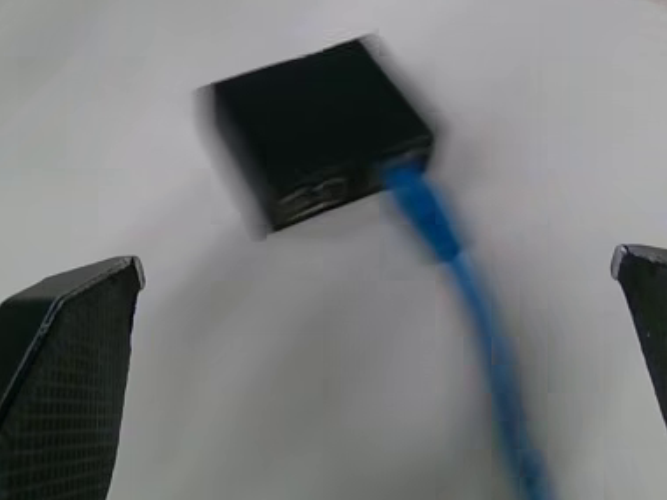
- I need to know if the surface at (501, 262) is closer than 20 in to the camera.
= Yep
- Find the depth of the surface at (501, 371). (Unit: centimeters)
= 16.4
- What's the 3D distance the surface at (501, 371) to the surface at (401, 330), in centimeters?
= 2.5
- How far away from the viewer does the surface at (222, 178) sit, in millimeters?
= 194
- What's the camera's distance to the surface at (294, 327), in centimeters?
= 16.8
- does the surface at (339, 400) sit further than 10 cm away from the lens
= Yep
